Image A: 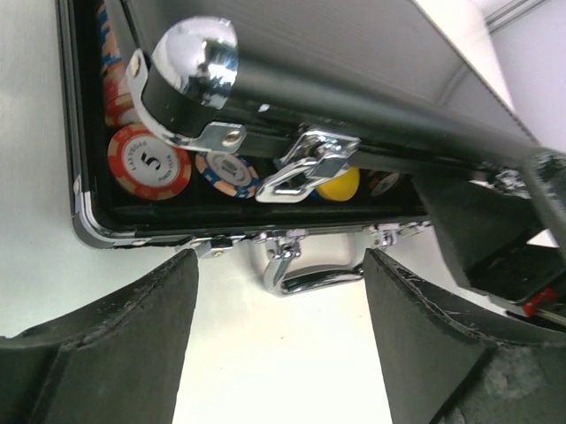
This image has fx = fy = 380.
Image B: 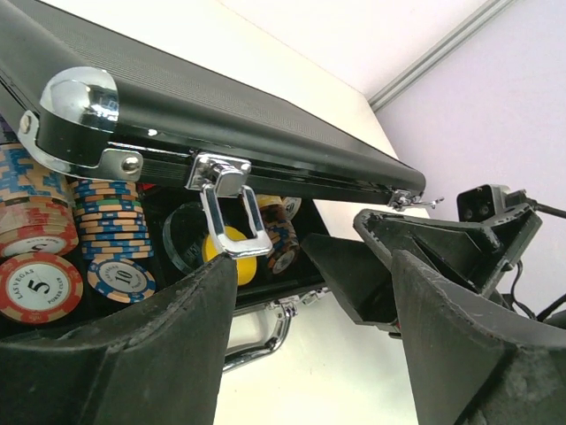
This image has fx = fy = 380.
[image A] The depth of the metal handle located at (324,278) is 10.0 inches.
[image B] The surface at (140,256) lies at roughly 9.2 inches from the camera.
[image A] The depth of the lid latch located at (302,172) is 5.2 inches.
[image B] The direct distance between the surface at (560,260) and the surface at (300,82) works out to 23.6 inches.
